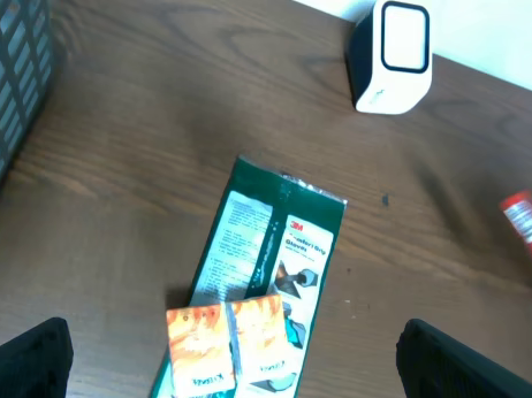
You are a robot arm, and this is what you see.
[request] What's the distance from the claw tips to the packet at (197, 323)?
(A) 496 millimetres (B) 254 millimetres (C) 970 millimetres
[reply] (B) 254 millimetres
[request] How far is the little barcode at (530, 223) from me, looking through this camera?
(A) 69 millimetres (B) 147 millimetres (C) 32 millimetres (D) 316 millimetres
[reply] (D) 316 millimetres
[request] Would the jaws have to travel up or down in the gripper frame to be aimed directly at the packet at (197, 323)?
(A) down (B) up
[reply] (A) down
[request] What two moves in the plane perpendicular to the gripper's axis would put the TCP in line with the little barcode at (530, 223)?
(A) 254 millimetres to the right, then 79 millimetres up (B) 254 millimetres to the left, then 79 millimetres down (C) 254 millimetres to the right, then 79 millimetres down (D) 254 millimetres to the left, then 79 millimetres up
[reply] (C) 254 millimetres to the right, then 79 millimetres down
